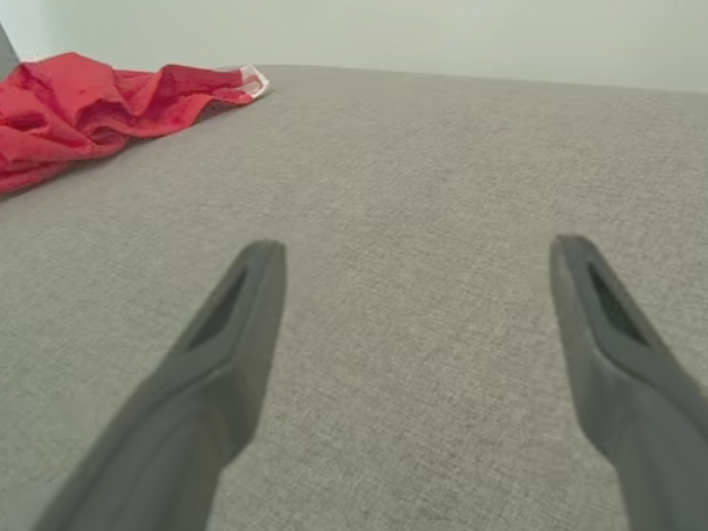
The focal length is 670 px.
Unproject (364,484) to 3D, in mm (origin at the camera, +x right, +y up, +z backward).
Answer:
(4, -61, -189)

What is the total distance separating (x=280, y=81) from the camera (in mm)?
521

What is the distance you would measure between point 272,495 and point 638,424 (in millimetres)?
144

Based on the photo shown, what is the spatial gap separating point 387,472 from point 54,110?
354 mm

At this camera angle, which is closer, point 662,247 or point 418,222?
point 662,247

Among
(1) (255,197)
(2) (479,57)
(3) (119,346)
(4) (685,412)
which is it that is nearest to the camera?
(4) (685,412)

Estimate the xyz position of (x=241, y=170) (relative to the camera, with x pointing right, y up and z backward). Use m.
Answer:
(-0.061, 0.053, -0.375)

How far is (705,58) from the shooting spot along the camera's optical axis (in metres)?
0.482

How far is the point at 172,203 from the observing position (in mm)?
361

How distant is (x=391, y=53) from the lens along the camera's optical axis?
68.3 centimetres

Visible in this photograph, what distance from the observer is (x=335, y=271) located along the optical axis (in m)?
0.269

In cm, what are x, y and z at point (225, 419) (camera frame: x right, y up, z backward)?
(-1.6, -1.9, -8.6)

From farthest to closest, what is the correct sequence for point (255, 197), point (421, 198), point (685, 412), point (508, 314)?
point (255, 197), point (421, 198), point (508, 314), point (685, 412)

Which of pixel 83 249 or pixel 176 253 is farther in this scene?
pixel 83 249

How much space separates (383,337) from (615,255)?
0.090 meters

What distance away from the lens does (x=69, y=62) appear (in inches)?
18.16

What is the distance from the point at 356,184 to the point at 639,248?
0.143 m

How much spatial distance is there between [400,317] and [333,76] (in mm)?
317

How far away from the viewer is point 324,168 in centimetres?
35.1

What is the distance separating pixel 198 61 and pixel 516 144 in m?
0.680

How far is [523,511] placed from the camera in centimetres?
16.7

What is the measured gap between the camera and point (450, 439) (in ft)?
0.625
